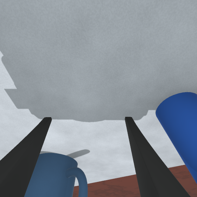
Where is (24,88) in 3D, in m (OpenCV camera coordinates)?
(-0.059, -0.008, 0.080)

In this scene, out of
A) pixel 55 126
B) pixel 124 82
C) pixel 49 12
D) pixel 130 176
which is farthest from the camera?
pixel 130 176

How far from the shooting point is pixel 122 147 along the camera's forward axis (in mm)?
133

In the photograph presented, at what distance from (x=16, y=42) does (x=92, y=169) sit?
0.207 metres

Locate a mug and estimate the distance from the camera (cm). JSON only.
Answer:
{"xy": [56, 177], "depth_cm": 12.6}

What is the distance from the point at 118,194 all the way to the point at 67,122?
13.87 inches

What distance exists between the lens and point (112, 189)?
10.71 inches

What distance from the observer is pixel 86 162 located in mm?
163

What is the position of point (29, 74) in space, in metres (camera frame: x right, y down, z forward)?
(-0.051, -0.018, 0.073)

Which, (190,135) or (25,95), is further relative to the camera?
(25,95)

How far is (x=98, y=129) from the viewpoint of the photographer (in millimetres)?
110

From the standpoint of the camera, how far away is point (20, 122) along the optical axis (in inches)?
4.14

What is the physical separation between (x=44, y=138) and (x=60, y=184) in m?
0.087

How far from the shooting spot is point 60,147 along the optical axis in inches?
5.37

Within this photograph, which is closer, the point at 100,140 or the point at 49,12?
the point at 49,12

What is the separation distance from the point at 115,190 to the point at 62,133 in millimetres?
288

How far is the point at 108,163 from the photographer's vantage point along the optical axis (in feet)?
0.545

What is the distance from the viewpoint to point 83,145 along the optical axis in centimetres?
13.1
